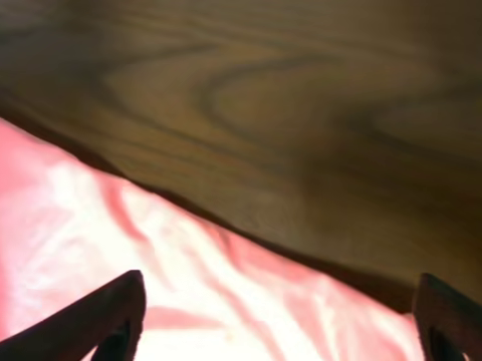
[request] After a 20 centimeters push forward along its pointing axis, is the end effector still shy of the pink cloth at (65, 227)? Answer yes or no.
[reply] no
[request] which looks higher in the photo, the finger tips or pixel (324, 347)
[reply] the finger tips
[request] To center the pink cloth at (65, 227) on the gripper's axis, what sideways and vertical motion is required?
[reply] left by 14.5 centimeters and down by 4.8 centimeters
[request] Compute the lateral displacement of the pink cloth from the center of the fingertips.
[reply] left by 14.5 centimeters
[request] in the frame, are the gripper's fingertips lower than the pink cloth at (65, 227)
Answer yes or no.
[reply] yes
